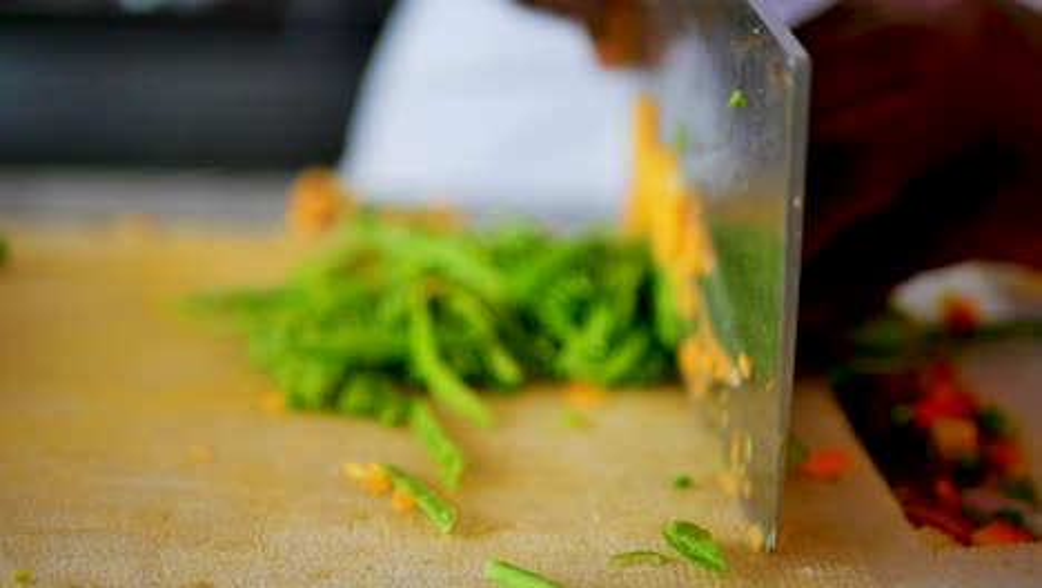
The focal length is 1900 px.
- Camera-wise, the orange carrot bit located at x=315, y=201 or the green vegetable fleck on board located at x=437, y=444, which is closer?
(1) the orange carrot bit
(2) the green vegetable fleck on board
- 2
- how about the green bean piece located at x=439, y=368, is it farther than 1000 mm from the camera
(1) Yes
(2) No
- 2
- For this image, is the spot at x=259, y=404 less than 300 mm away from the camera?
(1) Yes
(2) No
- 2
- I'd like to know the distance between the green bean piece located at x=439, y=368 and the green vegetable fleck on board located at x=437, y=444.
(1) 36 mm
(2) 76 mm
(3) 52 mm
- 1
